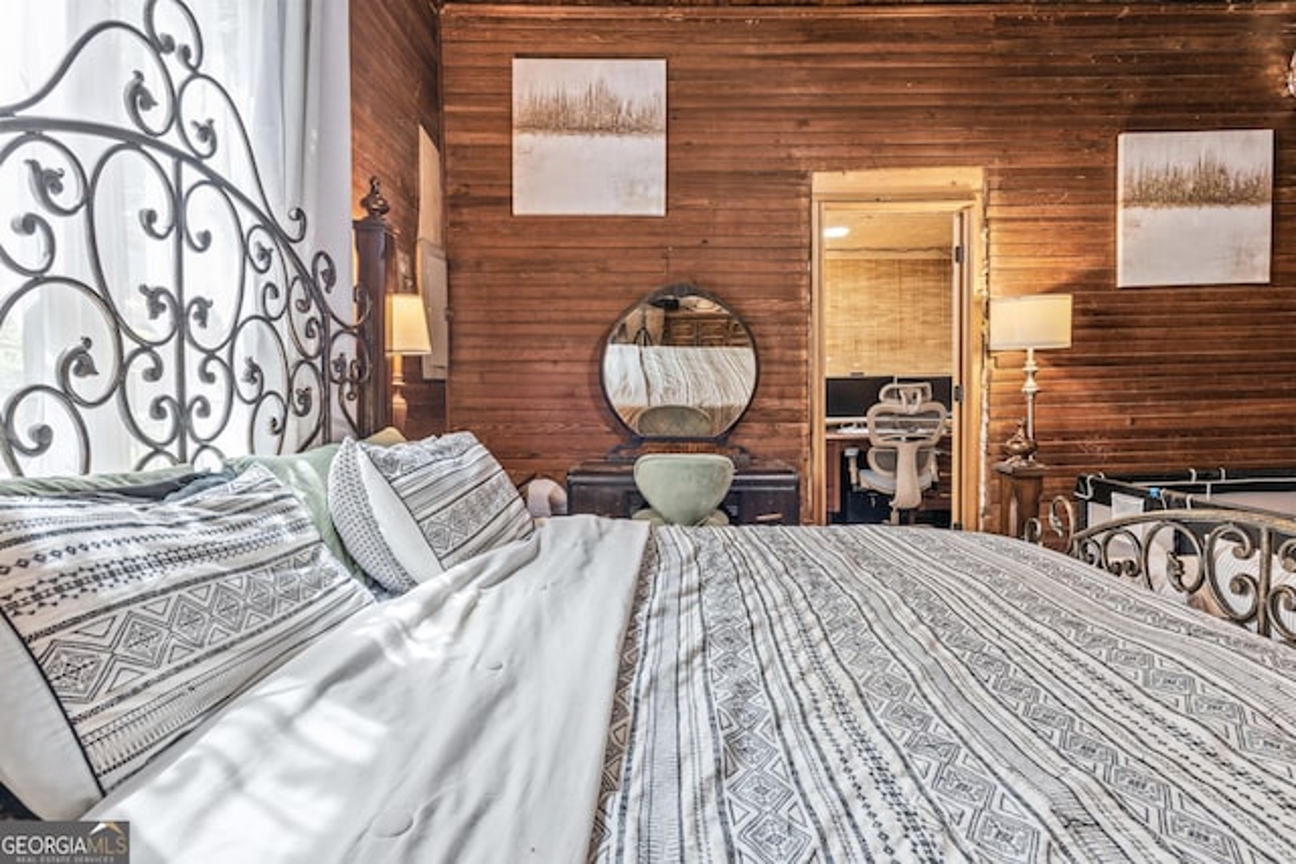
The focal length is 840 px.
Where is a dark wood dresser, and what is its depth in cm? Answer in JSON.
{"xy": [740, 504], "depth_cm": 395.3}
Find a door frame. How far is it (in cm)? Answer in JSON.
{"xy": [966, 314], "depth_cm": 453.4}
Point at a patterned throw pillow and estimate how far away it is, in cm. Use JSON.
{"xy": [422, 506], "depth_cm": 221.5}
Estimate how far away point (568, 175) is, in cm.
436.6
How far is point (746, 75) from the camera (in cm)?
436.4
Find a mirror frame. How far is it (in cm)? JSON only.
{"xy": [673, 302], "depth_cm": 440.1}
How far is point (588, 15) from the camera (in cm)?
433.9
